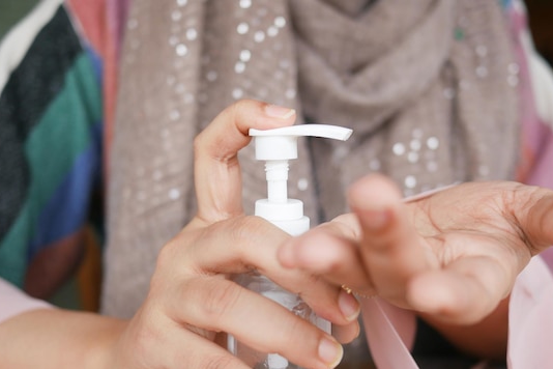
Width-wise, the white pump dispenser at pixel 278,171 comes in at 1.6 in.
Seen from the camera, the white pump dispenser at pixel 278,171 lies at a depth of 13.9 in.
